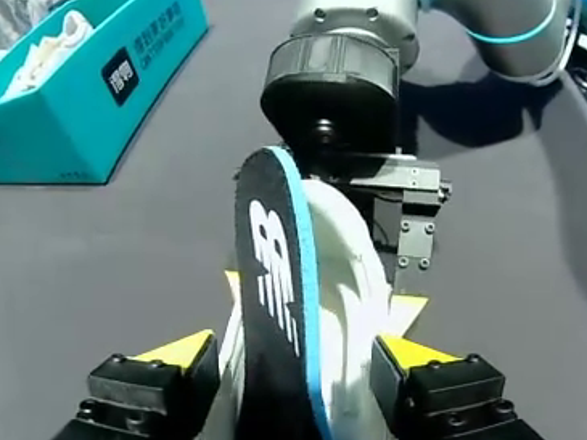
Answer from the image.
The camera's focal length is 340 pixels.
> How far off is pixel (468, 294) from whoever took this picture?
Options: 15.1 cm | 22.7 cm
22.7 cm
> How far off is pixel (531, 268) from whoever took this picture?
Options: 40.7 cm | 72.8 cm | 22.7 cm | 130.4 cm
22.7 cm
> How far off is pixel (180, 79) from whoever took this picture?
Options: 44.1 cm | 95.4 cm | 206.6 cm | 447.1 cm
44.1 cm
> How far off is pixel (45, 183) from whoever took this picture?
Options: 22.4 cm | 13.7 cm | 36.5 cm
36.5 cm
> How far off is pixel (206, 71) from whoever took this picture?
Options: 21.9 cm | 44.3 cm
44.3 cm
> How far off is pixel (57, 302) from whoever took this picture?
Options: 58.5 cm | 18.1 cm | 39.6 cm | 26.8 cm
26.8 cm
